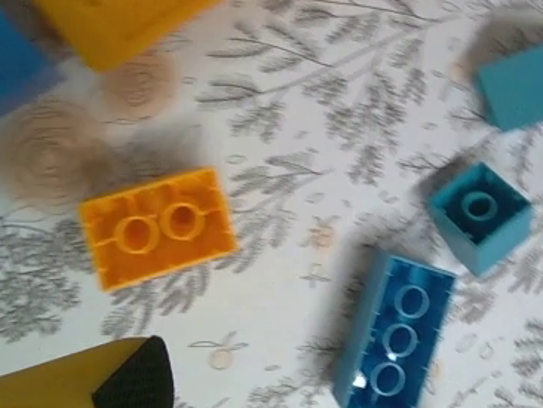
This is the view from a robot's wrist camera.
Along the hand's up/down axis, how far is the blue brick at (382, 373) from the gripper's pointing line?
Jog 11.0 centimeters down.

By how much, and which way, is the blue brick at (382, 373) off to the side of the gripper?
Roughly 1.0 centimeters right for the blue brick at (382, 373).

Depth to the blue brick at (382, 373), please.
About 23.3 centimeters from the camera.

